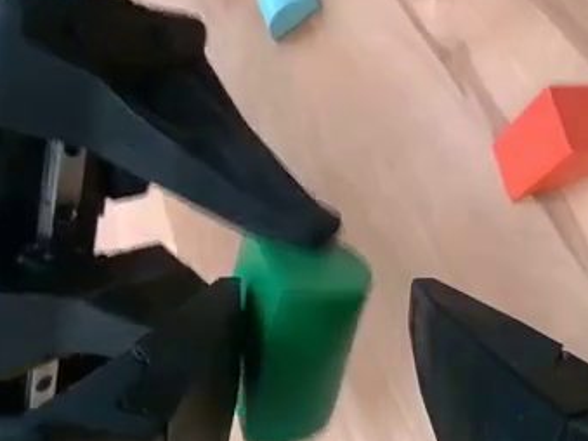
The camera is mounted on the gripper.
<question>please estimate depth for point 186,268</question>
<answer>16.6 centimetres</answer>
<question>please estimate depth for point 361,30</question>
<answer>30.7 centimetres</answer>
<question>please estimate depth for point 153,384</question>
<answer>6.4 centimetres</answer>
